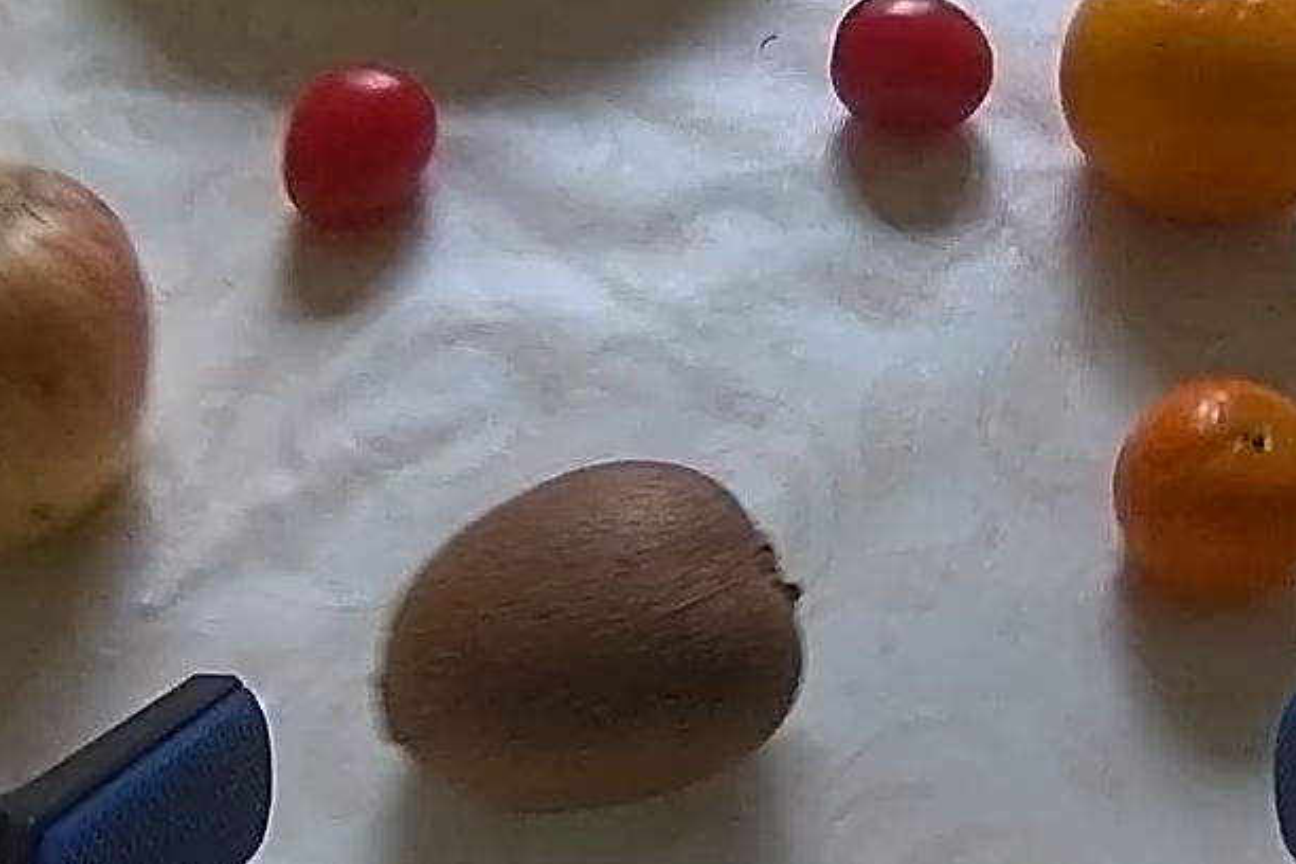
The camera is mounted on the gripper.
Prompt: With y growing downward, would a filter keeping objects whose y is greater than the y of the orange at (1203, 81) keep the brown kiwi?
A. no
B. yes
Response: B.

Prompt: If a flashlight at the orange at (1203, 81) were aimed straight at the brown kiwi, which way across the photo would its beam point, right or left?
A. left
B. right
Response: A.

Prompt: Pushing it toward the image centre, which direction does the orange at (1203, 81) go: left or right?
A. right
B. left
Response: B.

